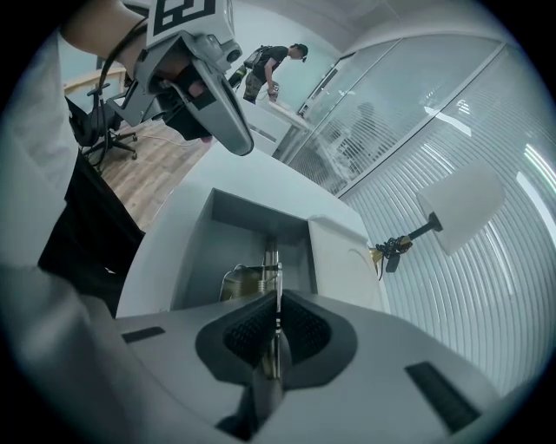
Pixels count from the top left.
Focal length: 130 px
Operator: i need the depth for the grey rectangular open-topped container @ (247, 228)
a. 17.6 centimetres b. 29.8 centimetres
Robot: a
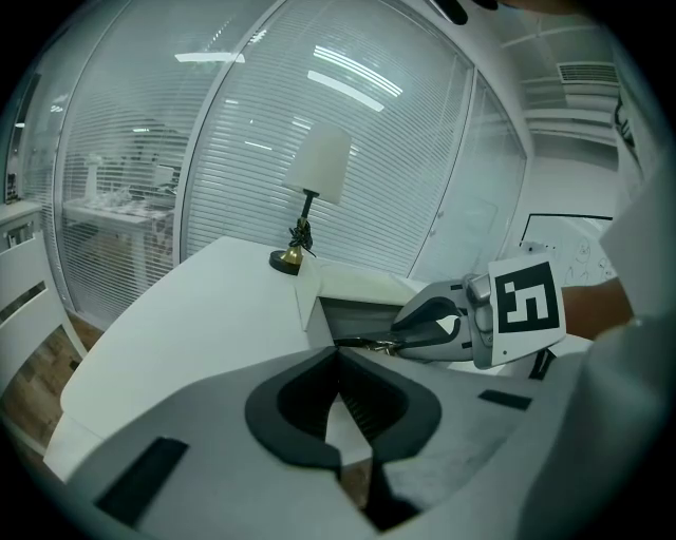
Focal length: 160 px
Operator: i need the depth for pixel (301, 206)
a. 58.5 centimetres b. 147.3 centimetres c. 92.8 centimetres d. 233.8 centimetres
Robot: a
